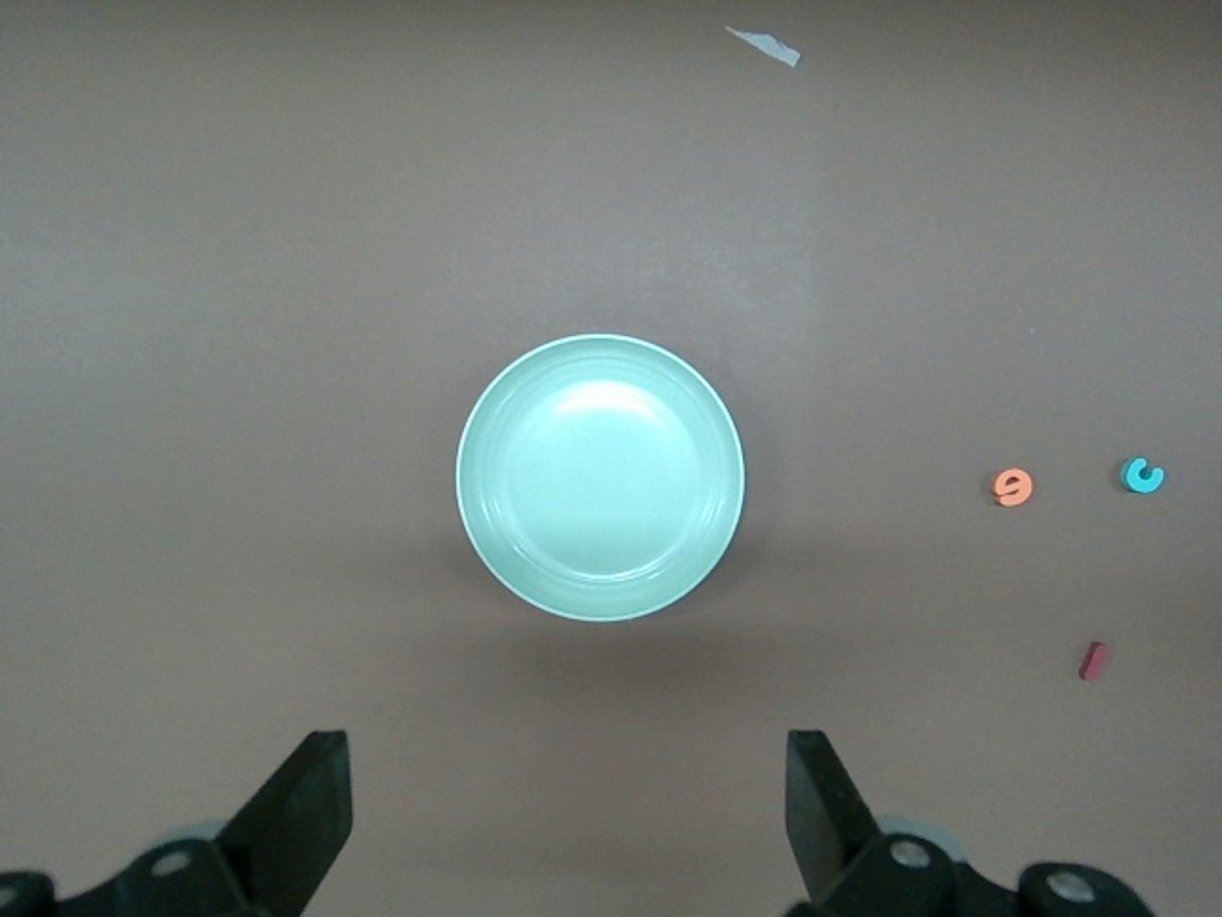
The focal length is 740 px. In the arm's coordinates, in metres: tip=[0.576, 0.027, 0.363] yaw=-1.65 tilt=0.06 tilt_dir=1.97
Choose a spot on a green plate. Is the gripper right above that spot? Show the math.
Green plate: pixel (600, 478)
Where the gripper would land: (630, 494)
Gap right in the image ≈ -0.021 m
Gap up in the image ≈ 0.011 m
Image right, in the arm's axes = (cos(yaw), sin(yaw)) = (cos(-1.65), sin(-1.65)) = (-0.079, -0.997)
Image up, in the arm's axes = (-sin(yaw), cos(yaw)) = (0.997, -0.079)
Move = gap right × image right + gap up × image up = -0.021 × (-0.079, -0.997) + 0.011 × (0.997, -0.079) = (0.013, 0.020) m
New position = tip + move = (0.576, 0.027) + (0.013, 0.020) = (0.589, 0.047) m
Distance to move = √(0.013² + 0.020²) = 0.024 m
Lined up (within 0.02 m)? 0.024 ≥ 0.02, so no
